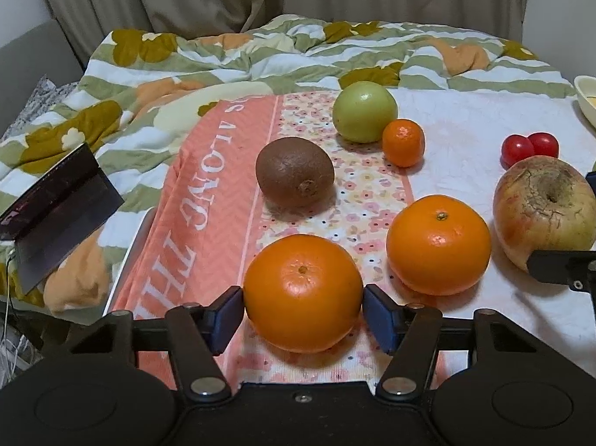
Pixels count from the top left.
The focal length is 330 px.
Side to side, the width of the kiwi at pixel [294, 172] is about 2 in.
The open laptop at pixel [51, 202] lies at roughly 22 in from the camera.
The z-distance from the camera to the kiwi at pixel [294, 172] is 8 in.
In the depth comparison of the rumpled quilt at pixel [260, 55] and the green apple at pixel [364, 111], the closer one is the green apple.
